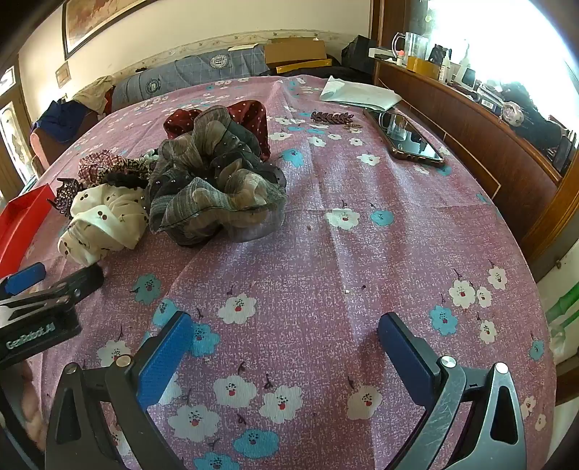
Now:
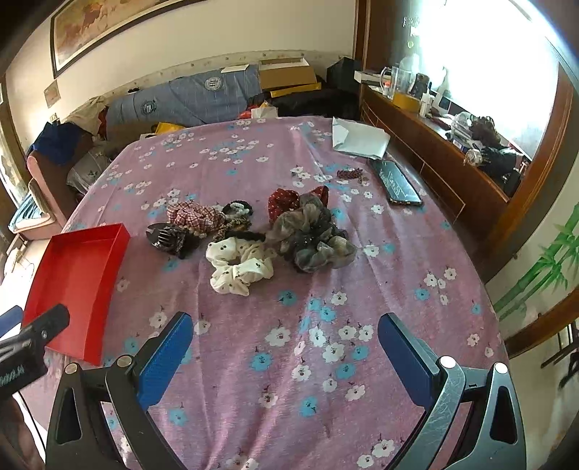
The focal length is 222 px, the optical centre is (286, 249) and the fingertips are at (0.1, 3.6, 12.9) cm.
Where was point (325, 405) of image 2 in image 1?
out of view
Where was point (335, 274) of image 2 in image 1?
[244, 255]
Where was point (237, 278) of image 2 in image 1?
[72, 233]
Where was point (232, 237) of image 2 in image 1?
[103, 184]
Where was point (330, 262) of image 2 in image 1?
[222, 223]
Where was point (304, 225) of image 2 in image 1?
[186, 152]
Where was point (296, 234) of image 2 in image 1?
[173, 171]
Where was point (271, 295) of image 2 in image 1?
[126, 281]
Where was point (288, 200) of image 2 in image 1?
[186, 124]
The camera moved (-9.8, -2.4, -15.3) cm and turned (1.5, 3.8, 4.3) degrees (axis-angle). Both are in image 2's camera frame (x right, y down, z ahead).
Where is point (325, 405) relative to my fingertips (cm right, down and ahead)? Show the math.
In image 1: out of view, so can't triangulate
Depth ≈ 18.6 cm
Right of the camera ≈ 4.0 cm
Down from the camera ≈ 16.3 cm
From the fingertips = (right, down, depth) - fingertips = (4.0, 16.3, 18.6) - (0.1, 3.6, 12.9) = (3.9, 12.7, 5.7) cm
Between the fingers? no
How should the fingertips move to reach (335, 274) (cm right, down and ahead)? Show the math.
In image 1: (244, 255)
Lens distortion: small
With the camera's turn undone = (244, 255) rotated by (-1.5, -3.8, -4.3) degrees = (229, 265)
Parallax in x = 229 - 335 = -106 px
Pixels from centre = 229 - 286 = -57 px
Depth = (focal length × move right - pixels from centre × move ahead) / parallax = (222 × (-9.8) - (-57) × (-15.3)) / (-106) = (-2175.6 - 872.1) / (-106) = -3047.7 / (-106) = 28.8 cm
Right of the camera ≈ 6.5 cm
Down from the camera ≈ 3.4 cm
From the fingertips = (right, down, depth) - fingertips = (6.5, 3.4, 28.8) - (0.1, 3.6, 12.9) = (6.4, -0.2, 15.9) cm
Between the fingers? no
